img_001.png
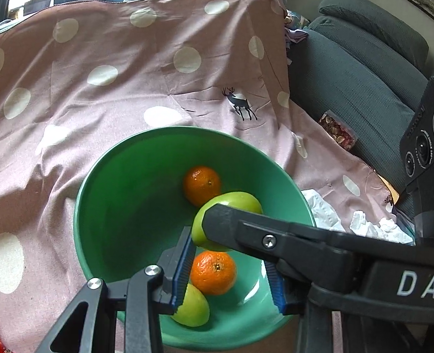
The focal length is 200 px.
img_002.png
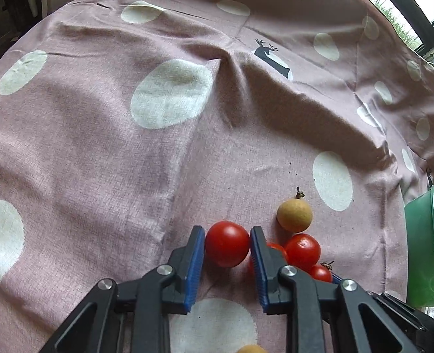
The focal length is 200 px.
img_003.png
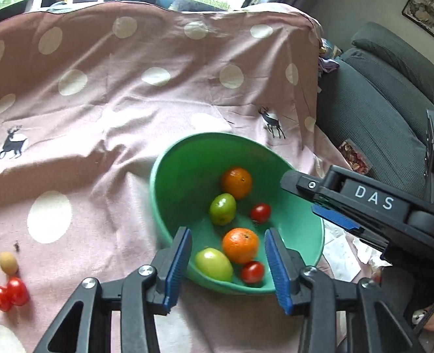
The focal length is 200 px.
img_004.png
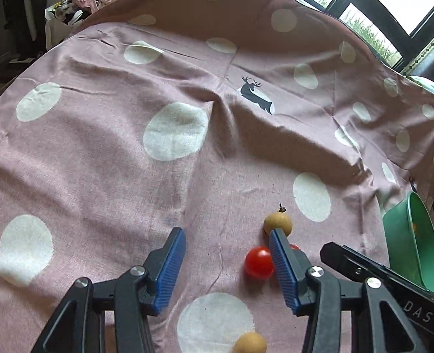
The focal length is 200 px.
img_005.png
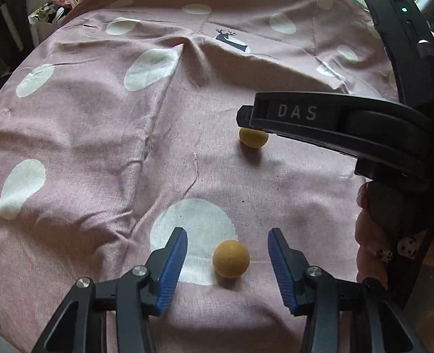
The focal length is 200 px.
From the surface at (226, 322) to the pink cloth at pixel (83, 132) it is 19 cm.
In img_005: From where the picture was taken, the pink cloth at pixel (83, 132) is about 16 cm away.
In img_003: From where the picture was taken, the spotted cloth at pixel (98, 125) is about 28 cm away.
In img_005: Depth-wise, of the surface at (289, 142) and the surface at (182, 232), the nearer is the surface at (182, 232).
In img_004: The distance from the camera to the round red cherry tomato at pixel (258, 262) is 15 cm.
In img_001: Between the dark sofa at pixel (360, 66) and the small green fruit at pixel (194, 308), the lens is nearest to the small green fruit.
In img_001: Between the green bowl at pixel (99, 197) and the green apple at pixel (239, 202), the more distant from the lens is the green bowl.
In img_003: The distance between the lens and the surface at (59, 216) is 18 cm.
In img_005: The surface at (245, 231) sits 15 cm from the camera.
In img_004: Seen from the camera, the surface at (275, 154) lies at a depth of 24 cm.
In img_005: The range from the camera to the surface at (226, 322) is 9 cm.
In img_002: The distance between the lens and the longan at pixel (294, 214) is 14 cm.
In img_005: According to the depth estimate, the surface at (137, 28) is 24 cm from the camera.
